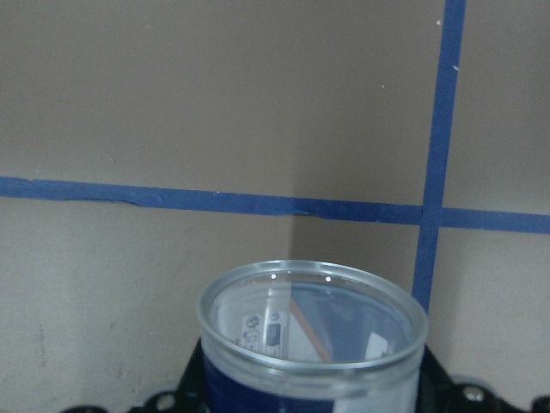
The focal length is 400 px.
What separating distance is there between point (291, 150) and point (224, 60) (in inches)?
2.04

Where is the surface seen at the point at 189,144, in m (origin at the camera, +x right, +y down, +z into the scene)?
(-0.041, -0.030, 0.190)

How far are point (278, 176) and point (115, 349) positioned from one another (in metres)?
0.121

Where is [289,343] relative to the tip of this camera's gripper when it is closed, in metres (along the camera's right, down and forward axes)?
(-0.007, 0.000, 0.008)

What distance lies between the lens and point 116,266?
0.649 ft

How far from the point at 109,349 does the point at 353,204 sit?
0.144 meters

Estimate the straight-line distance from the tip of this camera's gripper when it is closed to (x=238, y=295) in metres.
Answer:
0.043

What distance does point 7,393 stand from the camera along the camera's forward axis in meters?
0.206

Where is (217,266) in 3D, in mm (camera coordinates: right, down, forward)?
(-29, 29, 200)

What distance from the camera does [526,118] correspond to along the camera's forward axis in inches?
7.62

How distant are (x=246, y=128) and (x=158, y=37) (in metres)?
0.057

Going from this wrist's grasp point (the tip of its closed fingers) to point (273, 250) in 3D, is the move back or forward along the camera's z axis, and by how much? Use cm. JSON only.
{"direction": "forward", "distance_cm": 3.9}

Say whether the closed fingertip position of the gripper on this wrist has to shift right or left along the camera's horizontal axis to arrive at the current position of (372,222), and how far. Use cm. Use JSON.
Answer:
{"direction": "right", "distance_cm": 3.6}

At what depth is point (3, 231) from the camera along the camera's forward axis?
0.193 m

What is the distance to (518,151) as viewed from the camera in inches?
7.71

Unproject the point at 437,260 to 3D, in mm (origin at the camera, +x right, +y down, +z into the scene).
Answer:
(82, 27, 203)

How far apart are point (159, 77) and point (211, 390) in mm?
136

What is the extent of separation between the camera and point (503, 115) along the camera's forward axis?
0.193 metres

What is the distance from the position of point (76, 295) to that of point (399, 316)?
16.0 centimetres

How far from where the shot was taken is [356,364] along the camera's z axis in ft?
0.445

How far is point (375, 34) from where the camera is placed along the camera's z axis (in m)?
0.185

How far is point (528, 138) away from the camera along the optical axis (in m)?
0.195
